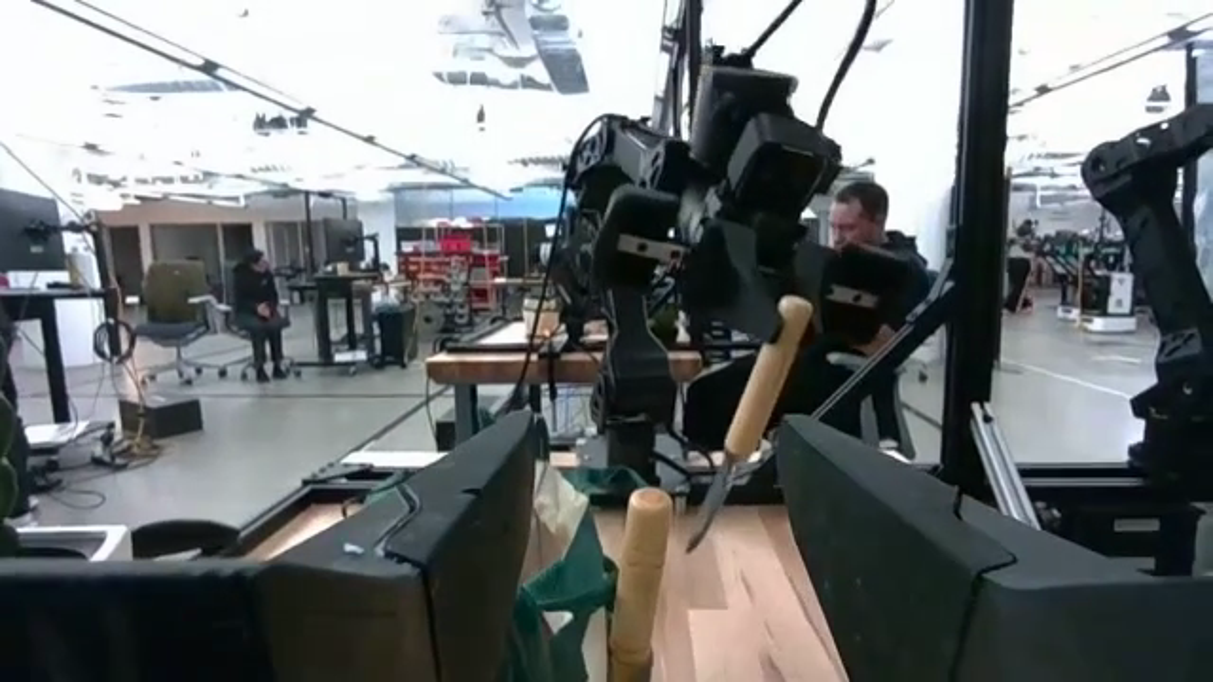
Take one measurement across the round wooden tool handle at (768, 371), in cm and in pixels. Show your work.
True size ≈ 9.5 cm
Endpoints: (733, 458), (800, 297)
Size in the image = sqrt((800 - 733)^2 + (458 - 297)^2) = 174 px
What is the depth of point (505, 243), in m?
5.152
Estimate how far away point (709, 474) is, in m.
0.703
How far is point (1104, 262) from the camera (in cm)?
443.4
